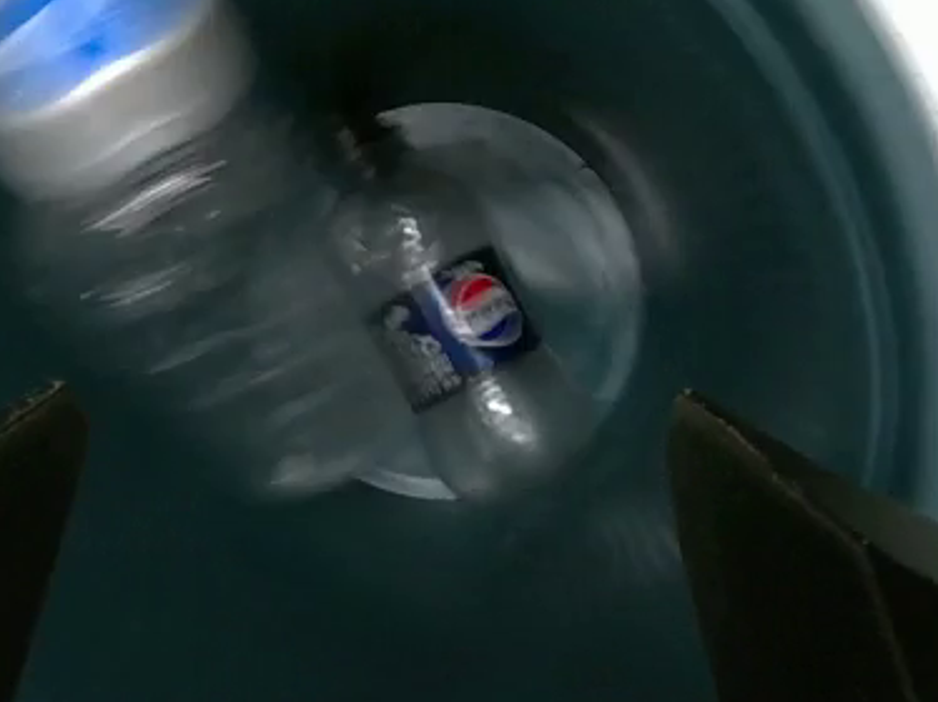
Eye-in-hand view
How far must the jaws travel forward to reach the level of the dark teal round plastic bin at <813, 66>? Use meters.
0.05
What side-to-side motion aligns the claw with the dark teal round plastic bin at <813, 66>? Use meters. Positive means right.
+0.07
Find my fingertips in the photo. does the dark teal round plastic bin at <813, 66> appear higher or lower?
higher
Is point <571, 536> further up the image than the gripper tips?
no
